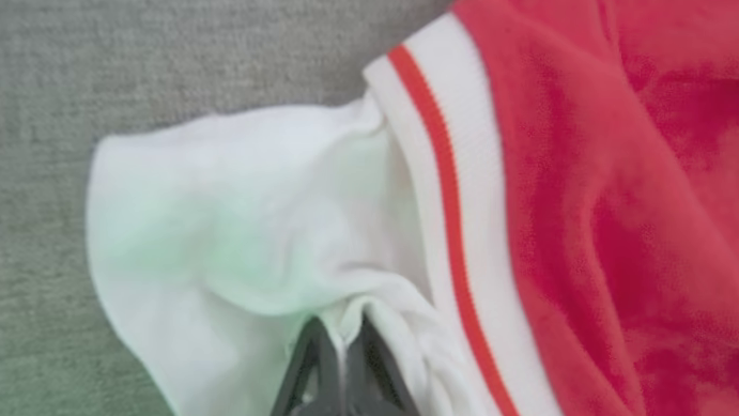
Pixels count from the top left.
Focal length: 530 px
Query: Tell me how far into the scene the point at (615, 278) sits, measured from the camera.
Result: Estimated at 123 millimetres.
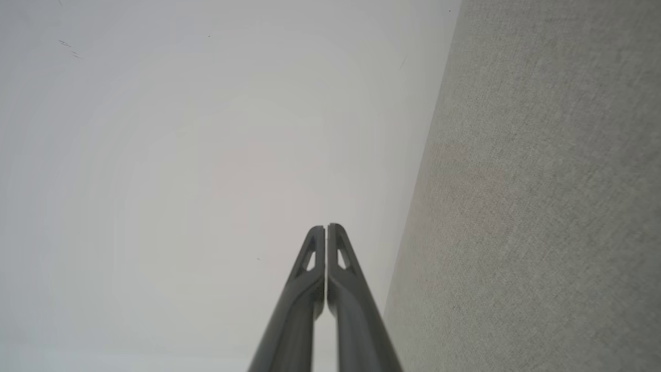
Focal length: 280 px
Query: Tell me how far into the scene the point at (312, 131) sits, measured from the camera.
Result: Estimated at 548 millimetres.
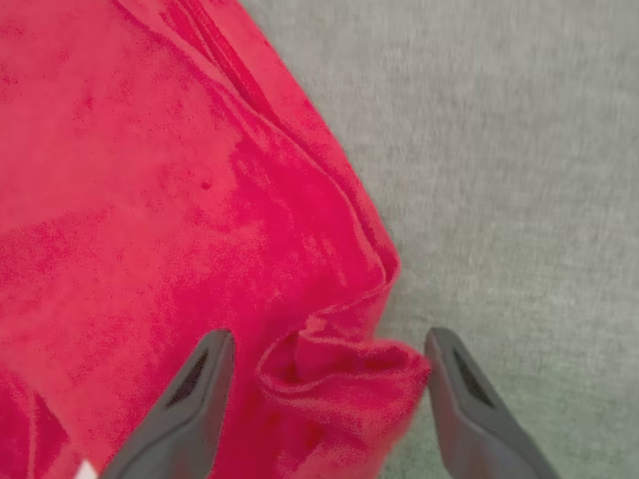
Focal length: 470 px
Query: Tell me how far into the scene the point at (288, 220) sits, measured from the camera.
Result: Estimated at 140 millimetres.
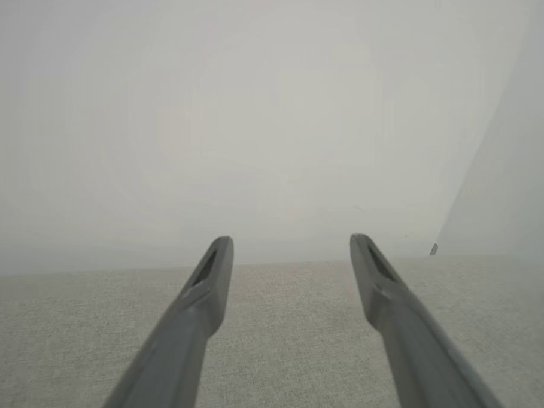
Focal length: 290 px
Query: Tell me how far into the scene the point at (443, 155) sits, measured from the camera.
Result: Estimated at 586 millimetres.
